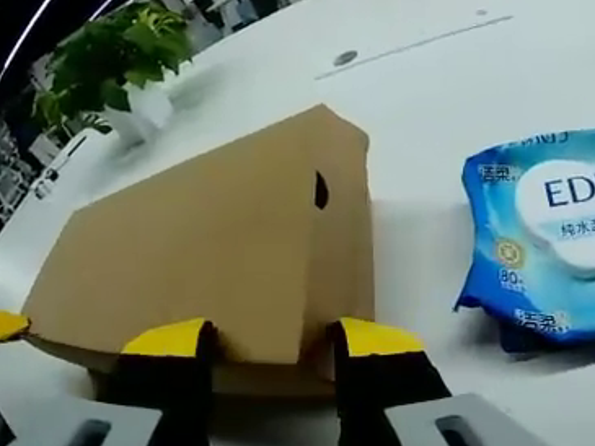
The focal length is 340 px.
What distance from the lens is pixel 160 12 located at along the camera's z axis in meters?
0.57

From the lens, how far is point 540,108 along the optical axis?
0.716 feet

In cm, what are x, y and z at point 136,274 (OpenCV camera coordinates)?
(-9.1, 3.2, 18.0)

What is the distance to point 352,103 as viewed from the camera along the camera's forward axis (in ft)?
1.18

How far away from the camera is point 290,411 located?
183 millimetres

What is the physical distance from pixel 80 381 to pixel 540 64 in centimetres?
55.6

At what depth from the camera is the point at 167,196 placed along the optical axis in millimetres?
207

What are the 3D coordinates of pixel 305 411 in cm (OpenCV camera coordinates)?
(0.6, 11.1, 17.9)

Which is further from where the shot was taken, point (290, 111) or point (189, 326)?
point (290, 111)

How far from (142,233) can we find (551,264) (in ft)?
0.75

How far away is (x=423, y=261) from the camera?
205mm

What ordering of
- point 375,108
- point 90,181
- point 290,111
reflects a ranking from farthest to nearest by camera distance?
point 90,181
point 290,111
point 375,108

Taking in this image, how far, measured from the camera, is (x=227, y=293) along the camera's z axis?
0.452ft

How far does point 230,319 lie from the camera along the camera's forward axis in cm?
12.8

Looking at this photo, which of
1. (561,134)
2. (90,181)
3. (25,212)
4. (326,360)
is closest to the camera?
(326,360)

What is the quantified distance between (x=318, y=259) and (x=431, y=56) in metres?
0.33

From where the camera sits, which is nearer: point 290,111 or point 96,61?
point 290,111

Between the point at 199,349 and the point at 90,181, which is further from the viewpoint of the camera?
the point at 90,181

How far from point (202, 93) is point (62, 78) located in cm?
30.7

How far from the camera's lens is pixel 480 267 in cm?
14.2

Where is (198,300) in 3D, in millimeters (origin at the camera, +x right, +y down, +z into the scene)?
(-43, 35, 144)

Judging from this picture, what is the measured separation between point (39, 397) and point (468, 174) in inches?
19.12

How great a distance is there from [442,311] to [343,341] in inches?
3.94
